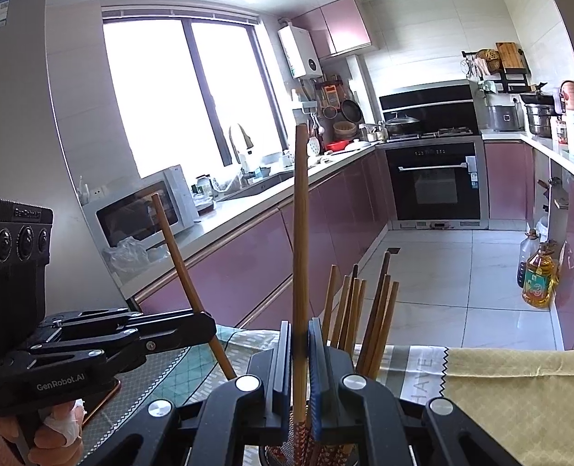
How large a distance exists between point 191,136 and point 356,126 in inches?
65.43

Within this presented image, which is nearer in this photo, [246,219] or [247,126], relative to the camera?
[246,219]

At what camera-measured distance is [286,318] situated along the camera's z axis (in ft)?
4.035

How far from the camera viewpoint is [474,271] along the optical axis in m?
1.516

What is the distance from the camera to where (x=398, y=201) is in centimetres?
231.1

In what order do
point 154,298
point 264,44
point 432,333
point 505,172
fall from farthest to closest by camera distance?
1. point 264,44
2. point 505,172
3. point 432,333
4. point 154,298

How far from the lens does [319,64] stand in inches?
93.75

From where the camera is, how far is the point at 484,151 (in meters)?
1.687

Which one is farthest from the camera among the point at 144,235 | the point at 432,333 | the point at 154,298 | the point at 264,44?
the point at 264,44

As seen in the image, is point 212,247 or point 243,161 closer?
point 212,247

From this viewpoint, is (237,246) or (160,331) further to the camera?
(237,246)

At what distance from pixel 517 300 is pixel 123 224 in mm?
1907

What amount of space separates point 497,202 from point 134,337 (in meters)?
2.435

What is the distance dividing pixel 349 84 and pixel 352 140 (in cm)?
67.0

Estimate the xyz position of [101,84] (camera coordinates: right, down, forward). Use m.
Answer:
(-0.941, -0.782, 1.050)

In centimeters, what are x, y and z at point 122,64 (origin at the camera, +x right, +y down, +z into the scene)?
(-96.1, -101.2, 121.9)

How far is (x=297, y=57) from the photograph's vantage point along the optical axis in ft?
7.149

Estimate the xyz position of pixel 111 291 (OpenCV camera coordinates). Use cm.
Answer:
(-42.6, 13.0, 57.5)

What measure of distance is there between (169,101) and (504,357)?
1895 mm

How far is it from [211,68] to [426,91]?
1839 mm

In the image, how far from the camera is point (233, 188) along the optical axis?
1622mm

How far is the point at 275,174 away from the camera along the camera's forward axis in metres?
1.902

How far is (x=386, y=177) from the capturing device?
227.3 centimetres
